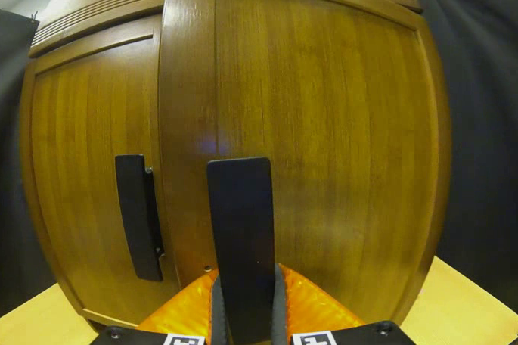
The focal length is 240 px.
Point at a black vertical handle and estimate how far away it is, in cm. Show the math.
Pixel: (240, 243)
Edges: (216, 254), (274, 250)
Size in the image = sqrt((274 - 216)^2 + (254 - 250)^2) = 58 px
Physical size ≈ 3.1 cm
Distance = focal length * physical size / size in the image = 240 * 3.1 / 58 = 12.8 cm
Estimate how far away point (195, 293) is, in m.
0.11
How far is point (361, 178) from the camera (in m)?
0.19
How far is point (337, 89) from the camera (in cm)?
18.1
